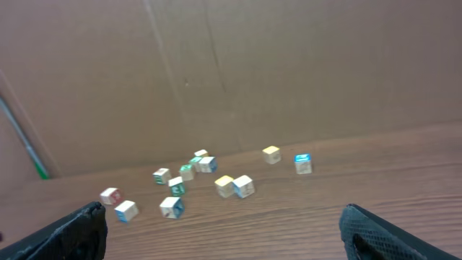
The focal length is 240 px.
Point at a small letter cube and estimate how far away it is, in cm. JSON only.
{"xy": [302, 159], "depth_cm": 47.7}
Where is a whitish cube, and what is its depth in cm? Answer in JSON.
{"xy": [244, 188], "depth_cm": 45.7}
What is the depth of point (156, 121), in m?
0.712
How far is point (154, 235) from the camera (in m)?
0.429
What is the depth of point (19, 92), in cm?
83.1
